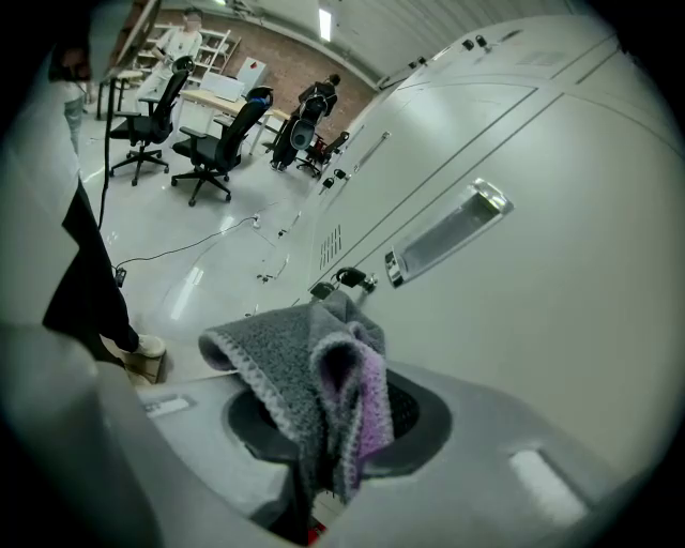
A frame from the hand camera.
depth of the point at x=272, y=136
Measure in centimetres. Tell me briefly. In this image, the depth of the point at x=272, y=136 is roughly 284 centimeters.
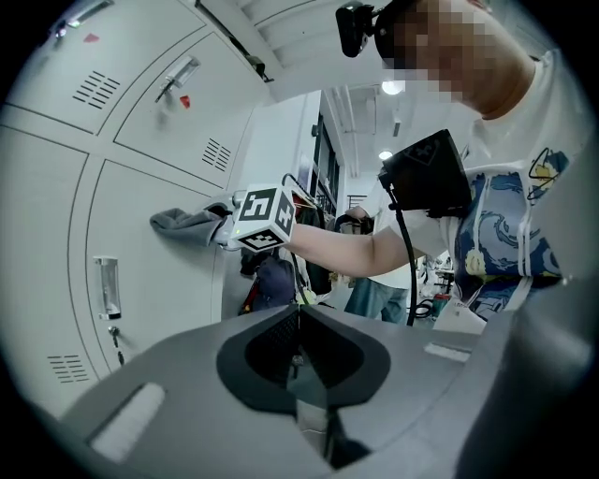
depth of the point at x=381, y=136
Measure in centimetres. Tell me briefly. In this image, the depth of the point at x=381, y=136 is roughly 393 centimeters.
